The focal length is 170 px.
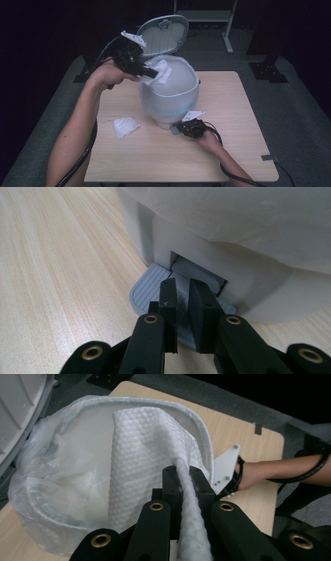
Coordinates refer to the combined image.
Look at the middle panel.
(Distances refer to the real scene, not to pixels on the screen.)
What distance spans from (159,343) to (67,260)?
12.2 centimetres

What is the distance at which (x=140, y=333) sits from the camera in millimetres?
60

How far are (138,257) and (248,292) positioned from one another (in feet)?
0.295

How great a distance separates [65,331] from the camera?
0.367 feet

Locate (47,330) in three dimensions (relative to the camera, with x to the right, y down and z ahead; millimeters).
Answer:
(-78, 33, 111)

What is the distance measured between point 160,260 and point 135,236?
0.085 ft

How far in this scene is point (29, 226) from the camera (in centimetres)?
15.7

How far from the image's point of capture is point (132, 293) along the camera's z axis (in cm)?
9.7

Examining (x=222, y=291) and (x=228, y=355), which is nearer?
(x=228, y=355)

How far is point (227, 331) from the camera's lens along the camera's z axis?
0.060 m

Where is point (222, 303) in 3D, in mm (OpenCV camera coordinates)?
(33, 13, 97)

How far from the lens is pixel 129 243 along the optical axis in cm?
15.2

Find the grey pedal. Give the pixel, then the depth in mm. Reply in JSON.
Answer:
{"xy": [151, 290], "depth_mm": 98}

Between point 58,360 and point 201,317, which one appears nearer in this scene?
point 201,317

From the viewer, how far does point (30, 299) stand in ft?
0.399

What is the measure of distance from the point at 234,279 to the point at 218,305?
0.027 metres

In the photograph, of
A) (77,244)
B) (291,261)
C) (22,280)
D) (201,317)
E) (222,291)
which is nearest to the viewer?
(291,261)

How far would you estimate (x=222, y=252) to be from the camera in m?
0.068
